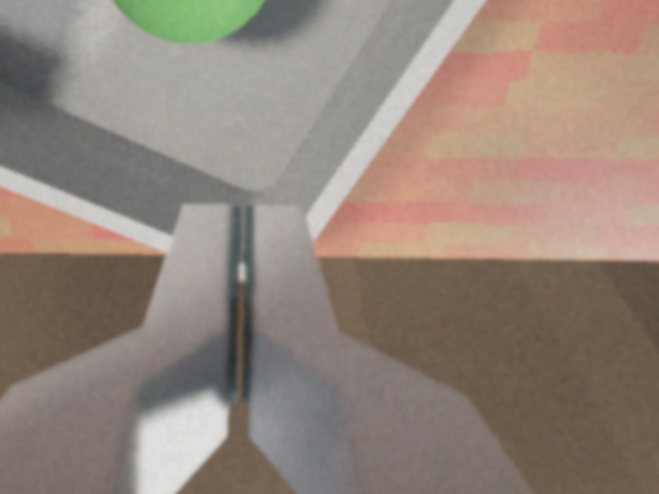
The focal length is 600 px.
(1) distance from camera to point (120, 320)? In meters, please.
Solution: The camera is 0.718 meters from point (120, 320).
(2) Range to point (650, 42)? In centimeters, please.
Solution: That's 24.4 centimeters.
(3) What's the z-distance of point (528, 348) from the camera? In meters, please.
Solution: Its depth is about 0.751 meters.
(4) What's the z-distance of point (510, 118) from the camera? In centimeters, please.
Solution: About 25.9 centimeters.
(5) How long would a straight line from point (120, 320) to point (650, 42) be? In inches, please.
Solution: My estimate is 24.9 inches.
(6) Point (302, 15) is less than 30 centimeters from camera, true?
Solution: Yep
